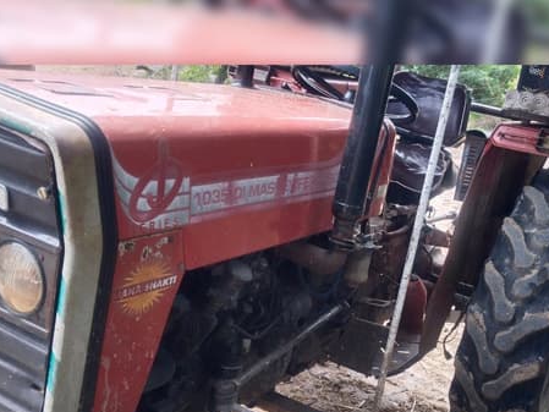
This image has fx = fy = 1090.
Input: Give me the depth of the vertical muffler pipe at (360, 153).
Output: Roughly 2.55 m.
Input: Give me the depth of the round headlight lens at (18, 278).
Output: Roughly 2.30 m.
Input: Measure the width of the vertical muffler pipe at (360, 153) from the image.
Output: Probably around 0.07 m.
